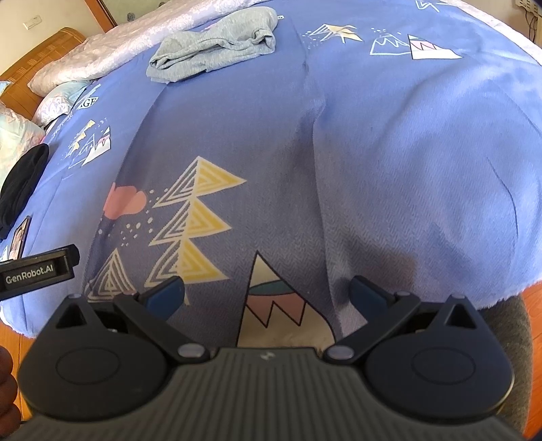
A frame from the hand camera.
- line length the point at (x=144, y=247) to the point at (x=269, y=31) (cm): 35.4
- sensor-to-point at (x=237, y=67) distance (cm): 35.4
- Distance (the point at (x=340, y=225), the point at (x=237, y=67)) (cm): 32.8
- the point at (x=340, y=225) vs the point at (x=269, y=31) nearer: point at (x=340, y=225)
- the point at (x=194, y=81) to the point at (x=265, y=194) straight line (cm): 30.3
